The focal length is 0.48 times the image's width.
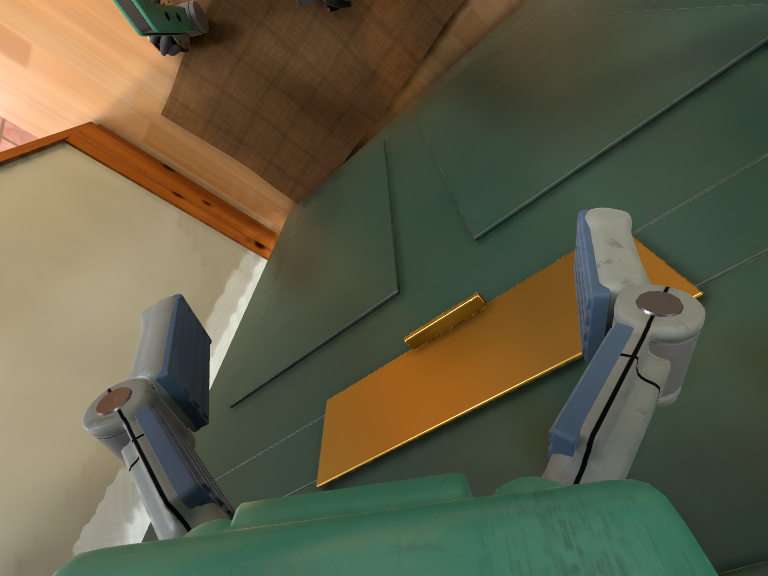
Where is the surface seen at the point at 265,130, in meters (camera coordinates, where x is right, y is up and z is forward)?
(-0.319, 0.424, 1.021)

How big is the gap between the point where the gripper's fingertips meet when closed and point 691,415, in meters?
0.149

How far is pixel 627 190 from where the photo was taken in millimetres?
272

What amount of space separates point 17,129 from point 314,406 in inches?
48.91

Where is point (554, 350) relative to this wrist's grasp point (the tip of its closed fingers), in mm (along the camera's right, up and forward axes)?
(101, -38, 93)

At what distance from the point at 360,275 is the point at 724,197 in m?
0.343

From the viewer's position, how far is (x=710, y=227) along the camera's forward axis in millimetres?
211

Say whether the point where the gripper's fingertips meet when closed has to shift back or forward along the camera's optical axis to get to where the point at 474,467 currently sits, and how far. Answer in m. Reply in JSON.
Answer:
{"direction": "forward", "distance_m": 0.086}

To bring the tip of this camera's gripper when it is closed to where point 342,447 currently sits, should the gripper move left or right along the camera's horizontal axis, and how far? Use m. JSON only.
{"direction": "left", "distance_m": 0.029}

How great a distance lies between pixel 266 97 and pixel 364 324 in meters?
0.832

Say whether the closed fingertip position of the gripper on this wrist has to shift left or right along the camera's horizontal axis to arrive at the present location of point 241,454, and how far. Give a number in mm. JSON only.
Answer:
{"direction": "left", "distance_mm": 146}

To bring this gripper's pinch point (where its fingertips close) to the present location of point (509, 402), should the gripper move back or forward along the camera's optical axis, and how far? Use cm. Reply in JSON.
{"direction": "forward", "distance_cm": 9.7}

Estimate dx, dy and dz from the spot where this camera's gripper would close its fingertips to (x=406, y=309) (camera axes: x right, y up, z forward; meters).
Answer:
(0.024, -0.023, 0.238)

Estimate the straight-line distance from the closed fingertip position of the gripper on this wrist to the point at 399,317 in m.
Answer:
0.240

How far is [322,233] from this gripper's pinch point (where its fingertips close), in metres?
0.615

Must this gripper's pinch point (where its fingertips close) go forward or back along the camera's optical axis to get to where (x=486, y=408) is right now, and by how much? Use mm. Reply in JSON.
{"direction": "forward", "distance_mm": 105}

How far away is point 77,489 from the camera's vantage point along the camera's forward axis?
0.498 m

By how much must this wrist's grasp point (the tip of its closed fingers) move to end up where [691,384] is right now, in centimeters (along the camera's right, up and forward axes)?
(13.9, -4.5, 4.2)

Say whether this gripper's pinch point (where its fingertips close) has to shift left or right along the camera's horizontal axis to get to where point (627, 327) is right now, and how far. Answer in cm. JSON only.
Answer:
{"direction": "right", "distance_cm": 5.0}

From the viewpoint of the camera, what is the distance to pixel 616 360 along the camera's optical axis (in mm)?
69
